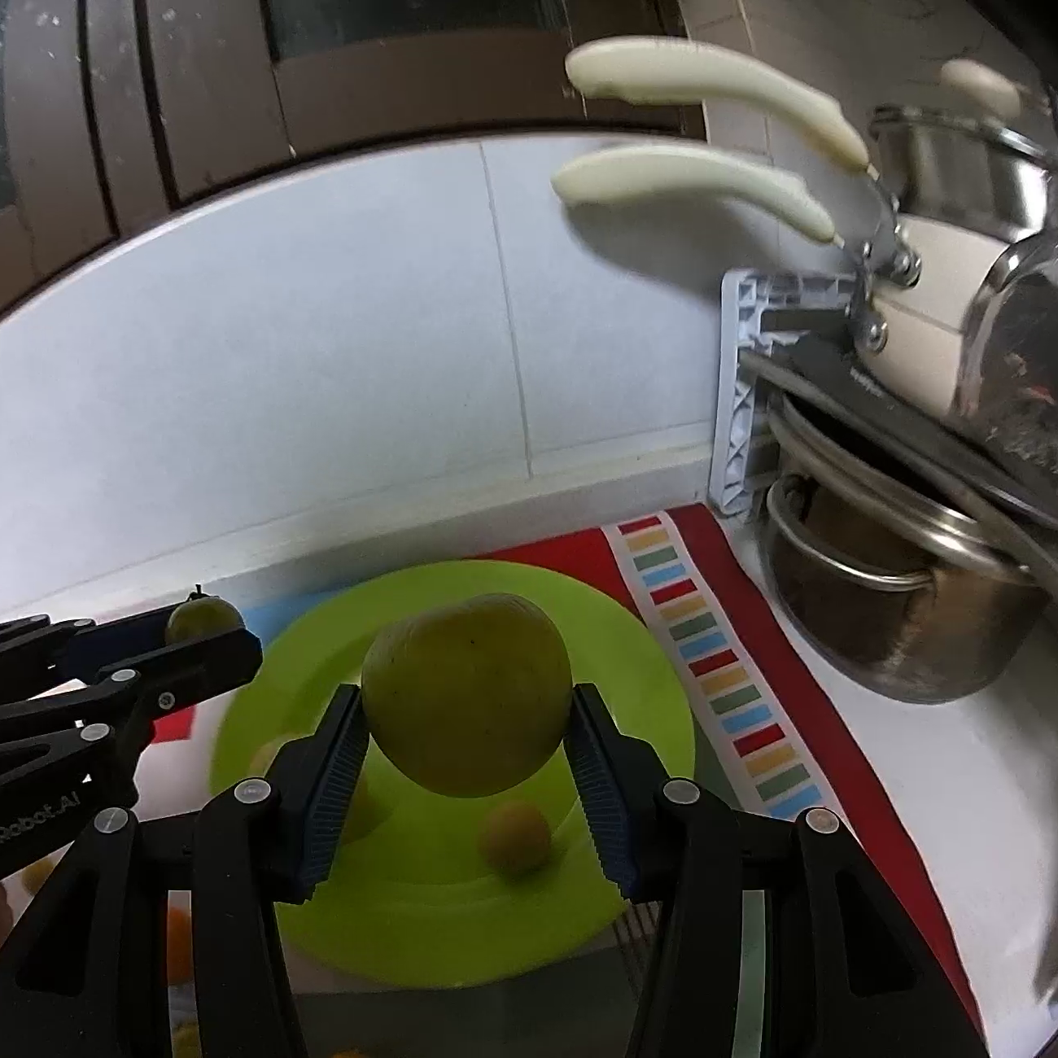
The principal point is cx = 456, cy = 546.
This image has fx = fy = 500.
Give the large green apple's coordinates in the camera frame, in metres, with axes x forward, y left, z up. Answer: (0.095, 0.000, -0.027)
